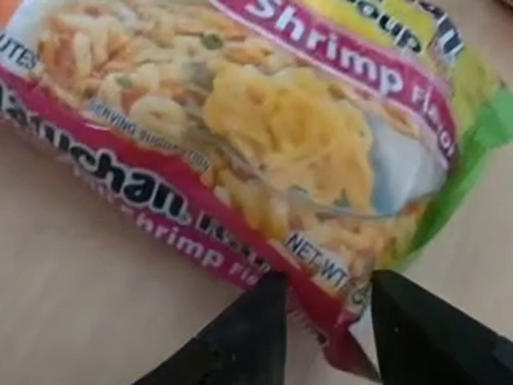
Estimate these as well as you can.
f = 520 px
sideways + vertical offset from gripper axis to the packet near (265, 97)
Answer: 0.5 in to the left and 1.5 in up
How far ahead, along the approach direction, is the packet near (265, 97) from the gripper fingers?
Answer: 0.4 in
